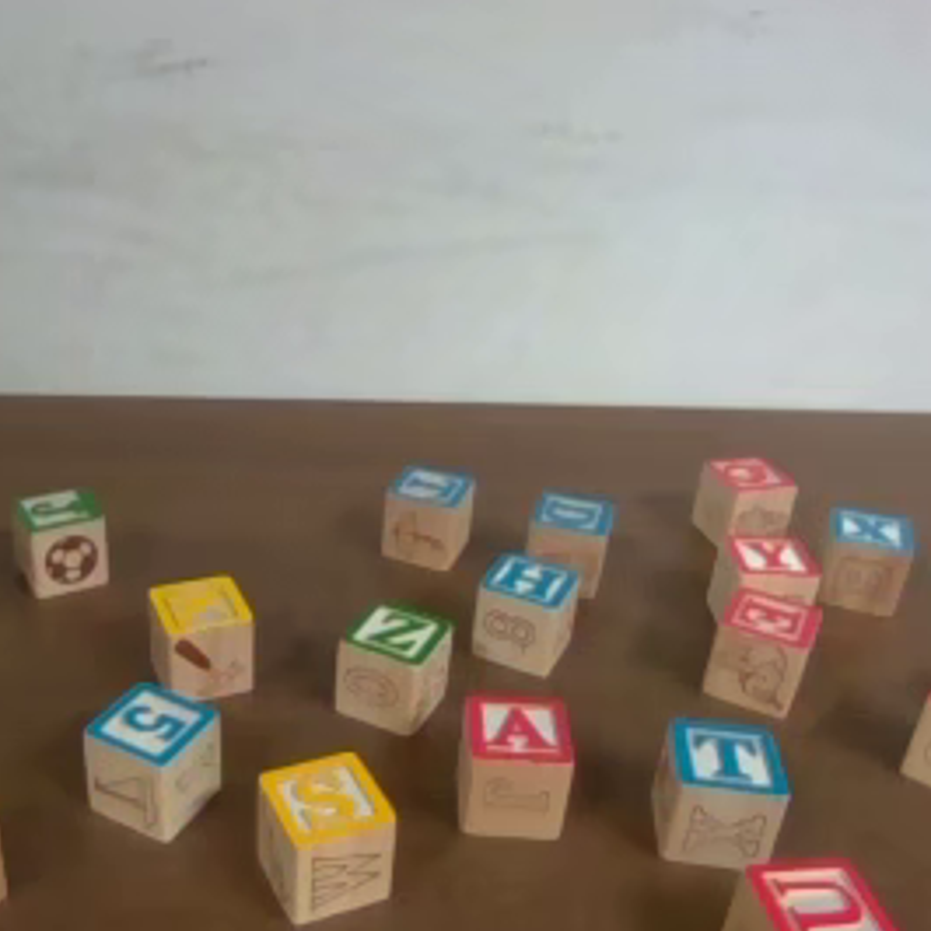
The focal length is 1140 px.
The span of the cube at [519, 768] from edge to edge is 33 millimeters.
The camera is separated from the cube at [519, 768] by 330 millimeters.
